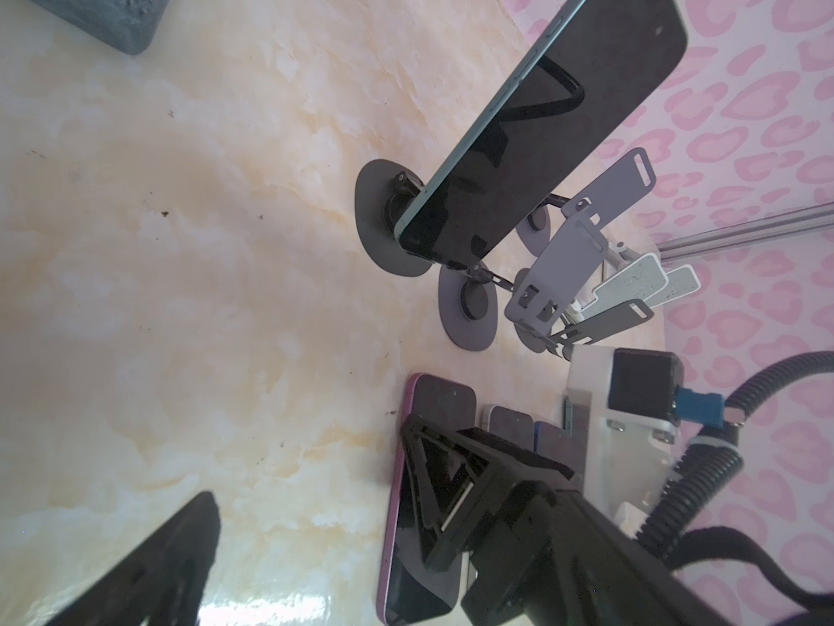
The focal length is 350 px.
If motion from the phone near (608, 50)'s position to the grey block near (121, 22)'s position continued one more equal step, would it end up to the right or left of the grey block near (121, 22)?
Left.
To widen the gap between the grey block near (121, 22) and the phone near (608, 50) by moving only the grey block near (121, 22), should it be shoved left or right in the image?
Left.
